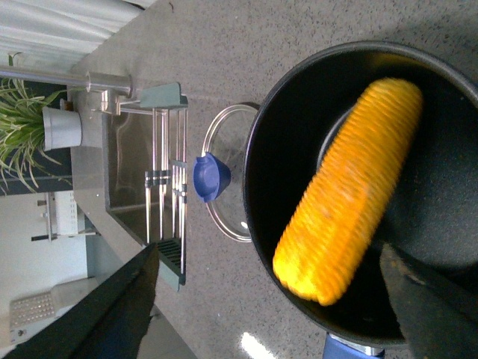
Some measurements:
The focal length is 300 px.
In gripper-forward terms, how far away is the pot located at <430, 218> from the tips?
1. 3.9 centimetres
2. 5.9 centimetres
3. 2.6 centimetres
4. 8.8 centimetres
Answer: 4
The corn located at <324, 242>: still ahead of the fingertips after they advance 4 centimetres in the direction they face?
1. Yes
2. No
Answer: 1
Relative to where the hand is now, is the pot located at <430, 218> left or right?
1. left
2. right
Answer: 2
Is the corn sitting left or right of the fingertips?
1. right
2. left
Answer: 1
